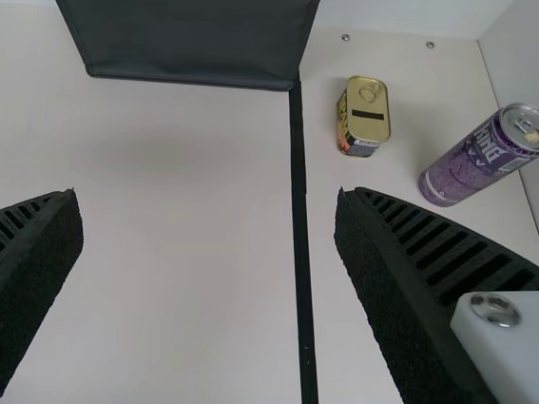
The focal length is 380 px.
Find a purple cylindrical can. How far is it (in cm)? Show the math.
Pixel: (481, 156)
Opposite edges: (470, 134), (497, 181)
Apparent size = sqrt((497 - 470)^2 + (181 - 134)^2) = 54 px
Real size: about 5.8 cm
Distance from the camera = focal length * real size / apparent size = 380 * 5.8 / 54 = 40.8 cm
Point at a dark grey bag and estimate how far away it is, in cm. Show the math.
Pixel: (187, 28)
Opposite edges: (65, 19), (313, 19)
Apparent size = 313 - 65 = 248 px
Real size: about 29.3 cm
Distance from the camera = focal length * real size / apparent size = 380 * 29.3 / 248 = 44.9 cm
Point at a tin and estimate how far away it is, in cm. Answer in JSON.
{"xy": [369, 113], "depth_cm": 48.2}
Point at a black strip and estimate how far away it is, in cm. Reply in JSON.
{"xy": [300, 234], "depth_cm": 45.3}
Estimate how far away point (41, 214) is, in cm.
9.7
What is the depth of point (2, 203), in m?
0.44
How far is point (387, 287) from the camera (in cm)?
8.0
